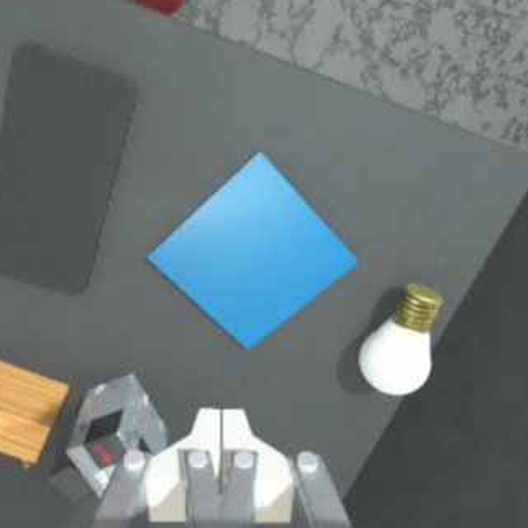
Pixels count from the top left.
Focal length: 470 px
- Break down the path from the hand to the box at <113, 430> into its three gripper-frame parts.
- 7.1 centimeters to the left, then 12.8 centimeters down, then 13.2 centimeters forward.
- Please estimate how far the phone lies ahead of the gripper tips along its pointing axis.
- 18.9 centimeters.
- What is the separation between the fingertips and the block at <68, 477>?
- 28.2 centimeters.
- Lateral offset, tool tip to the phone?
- 10.4 centimeters to the left.
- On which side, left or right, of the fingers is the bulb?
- Right.
